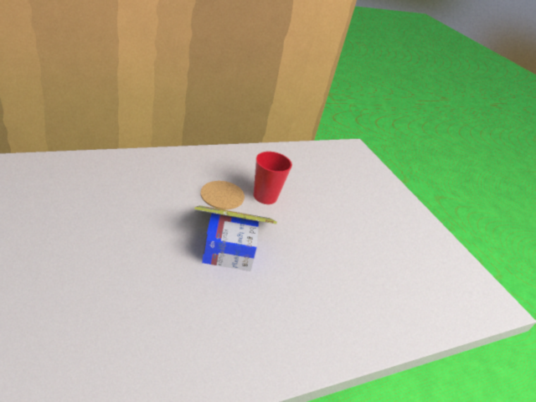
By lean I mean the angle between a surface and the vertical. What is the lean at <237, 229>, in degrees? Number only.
90
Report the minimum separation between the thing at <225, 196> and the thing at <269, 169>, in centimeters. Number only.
1.9
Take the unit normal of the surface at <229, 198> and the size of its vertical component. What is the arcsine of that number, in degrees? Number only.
90
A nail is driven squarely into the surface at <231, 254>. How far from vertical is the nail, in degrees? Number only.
90
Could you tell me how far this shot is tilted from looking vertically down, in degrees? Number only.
53
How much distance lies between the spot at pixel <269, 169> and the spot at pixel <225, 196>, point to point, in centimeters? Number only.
10.3
